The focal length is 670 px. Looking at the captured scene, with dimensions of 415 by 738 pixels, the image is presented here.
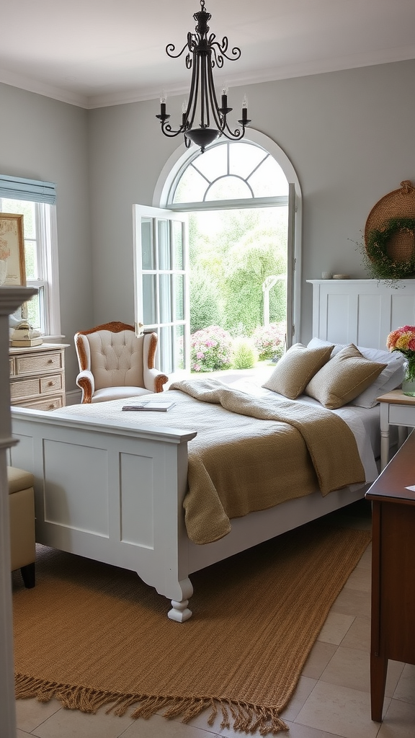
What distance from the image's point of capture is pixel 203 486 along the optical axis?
2.68m

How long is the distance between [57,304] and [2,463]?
4.66 metres

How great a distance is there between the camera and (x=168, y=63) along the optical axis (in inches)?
198

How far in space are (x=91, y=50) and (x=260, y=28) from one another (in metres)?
1.24

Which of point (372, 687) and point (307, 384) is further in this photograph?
point (307, 384)

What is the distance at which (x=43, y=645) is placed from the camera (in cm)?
248

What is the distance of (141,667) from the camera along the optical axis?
2.34 metres

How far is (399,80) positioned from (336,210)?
3.18 ft

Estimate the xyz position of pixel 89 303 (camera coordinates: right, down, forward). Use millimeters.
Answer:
(-1102, -617, 6270)

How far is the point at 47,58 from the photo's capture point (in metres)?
4.91

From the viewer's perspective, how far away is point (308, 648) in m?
2.47

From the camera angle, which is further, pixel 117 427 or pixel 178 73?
pixel 178 73

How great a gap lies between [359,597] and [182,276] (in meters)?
3.81

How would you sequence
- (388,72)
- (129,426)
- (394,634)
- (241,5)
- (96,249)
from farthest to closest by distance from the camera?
1. (96,249)
2. (388,72)
3. (241,5)
4. (129,426)
5. (394,634)

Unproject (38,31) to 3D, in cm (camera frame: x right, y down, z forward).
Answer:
(-110, -219, 435)

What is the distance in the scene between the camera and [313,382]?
413 cm

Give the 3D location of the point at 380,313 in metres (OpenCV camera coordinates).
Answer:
(1.23, -0.40, 4.76)

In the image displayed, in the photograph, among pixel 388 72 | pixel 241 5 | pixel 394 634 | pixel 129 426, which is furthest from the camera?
pixel 388 72

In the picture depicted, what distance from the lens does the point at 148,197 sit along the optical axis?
19.3 ft

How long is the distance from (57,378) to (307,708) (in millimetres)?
3601

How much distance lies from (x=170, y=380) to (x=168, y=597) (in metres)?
3.27

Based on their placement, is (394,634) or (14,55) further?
(14,55)

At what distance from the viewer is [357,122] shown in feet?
16.0
